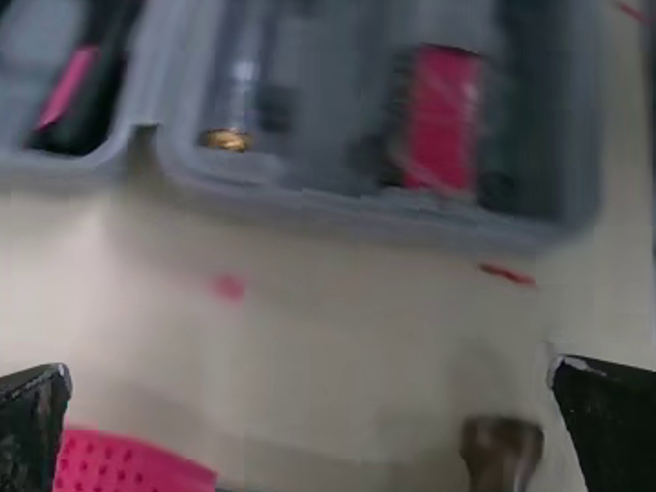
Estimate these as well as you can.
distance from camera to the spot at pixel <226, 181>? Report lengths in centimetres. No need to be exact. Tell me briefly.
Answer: Along the camera's viewing axis, the spot at pixel <226, 181> is 18 cm out.
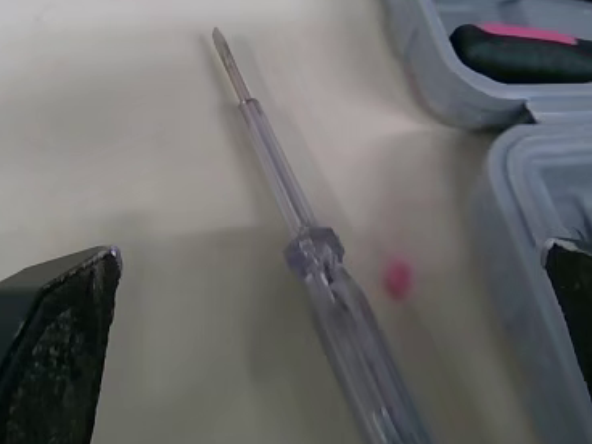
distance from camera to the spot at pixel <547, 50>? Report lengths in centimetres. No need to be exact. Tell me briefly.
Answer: Along the camera's viewing axis, the spot at pixel <547, 50> is 15 cm out.
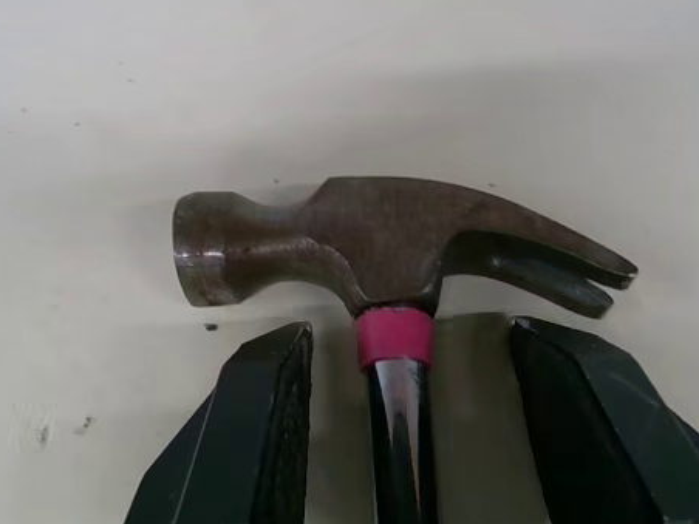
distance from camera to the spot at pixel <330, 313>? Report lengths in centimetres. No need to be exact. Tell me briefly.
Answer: Along the camera's viewing axis, the spot at pixel <330, 313> is 11 cm out.
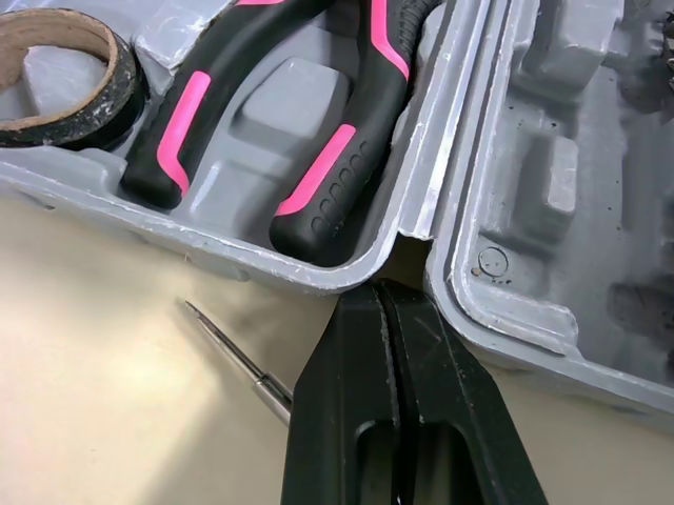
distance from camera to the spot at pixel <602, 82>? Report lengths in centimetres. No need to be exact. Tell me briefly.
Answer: Along the camera's viewing axis, the spot at pixel <602, 82> is 12 cm out.
